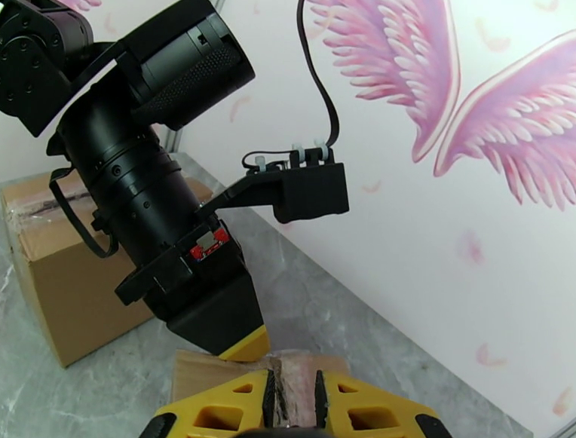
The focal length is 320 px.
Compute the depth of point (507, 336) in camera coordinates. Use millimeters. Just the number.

408

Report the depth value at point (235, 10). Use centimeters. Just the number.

63.1

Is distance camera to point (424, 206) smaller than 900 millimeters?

yes

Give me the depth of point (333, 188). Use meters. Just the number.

0.191

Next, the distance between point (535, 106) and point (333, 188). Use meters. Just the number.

0.400

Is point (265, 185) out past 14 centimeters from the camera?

yes

